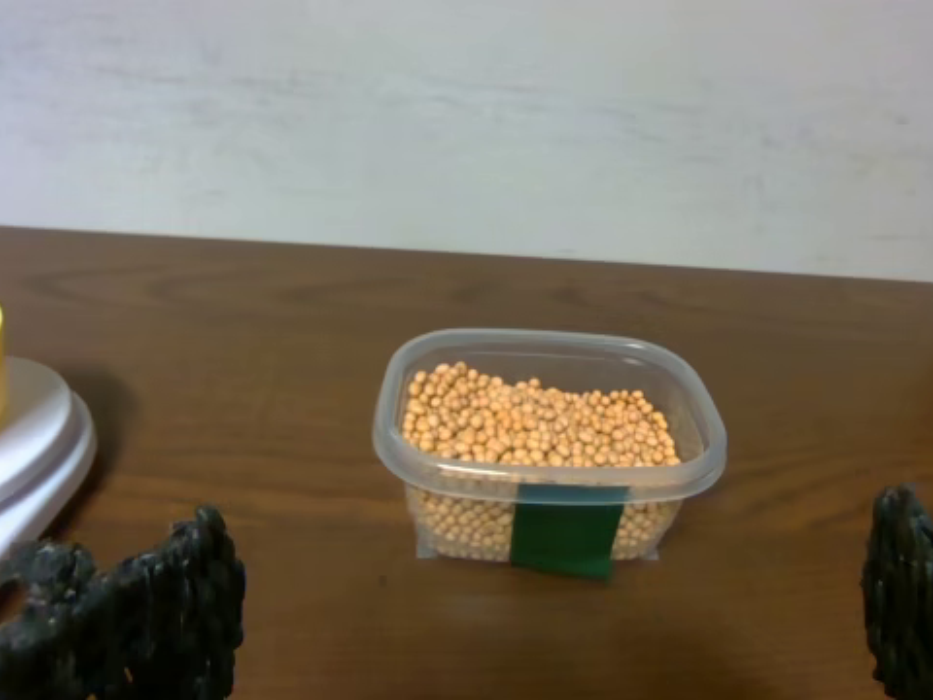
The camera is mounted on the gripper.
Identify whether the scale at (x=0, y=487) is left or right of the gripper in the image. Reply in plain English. The scale? left.
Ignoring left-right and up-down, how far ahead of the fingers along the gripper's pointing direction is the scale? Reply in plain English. 14.6 cm.
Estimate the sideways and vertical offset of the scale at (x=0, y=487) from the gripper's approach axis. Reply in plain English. Move 23.1 cm to the left and 9.5 cm down.
